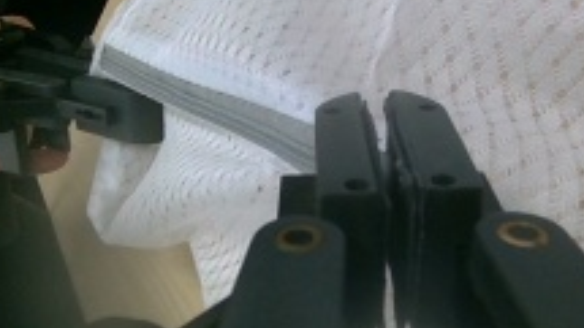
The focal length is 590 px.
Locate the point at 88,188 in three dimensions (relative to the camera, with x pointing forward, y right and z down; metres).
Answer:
(0.404, -0.135, 0.015)

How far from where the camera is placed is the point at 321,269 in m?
0.064

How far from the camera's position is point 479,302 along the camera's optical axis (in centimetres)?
7.2

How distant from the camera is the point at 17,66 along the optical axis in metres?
0.225

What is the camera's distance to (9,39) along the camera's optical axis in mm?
236

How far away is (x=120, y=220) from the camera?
0.761 feet

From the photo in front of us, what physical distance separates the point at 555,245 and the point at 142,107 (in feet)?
0.541

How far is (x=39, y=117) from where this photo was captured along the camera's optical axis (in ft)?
0.705

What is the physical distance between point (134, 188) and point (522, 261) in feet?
0.599

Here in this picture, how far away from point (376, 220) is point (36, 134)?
0.652 feet

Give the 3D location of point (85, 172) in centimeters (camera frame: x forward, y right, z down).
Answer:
(42.1, -14.3, 0.5)

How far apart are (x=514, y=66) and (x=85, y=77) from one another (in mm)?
147

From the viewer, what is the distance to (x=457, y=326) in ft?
0.260

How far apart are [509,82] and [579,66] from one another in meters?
0.017

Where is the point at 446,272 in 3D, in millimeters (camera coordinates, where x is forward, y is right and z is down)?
(77, 20, 14)

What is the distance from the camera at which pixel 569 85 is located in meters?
0.137

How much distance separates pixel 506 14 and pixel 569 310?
0.357ft

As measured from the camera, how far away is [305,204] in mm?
86
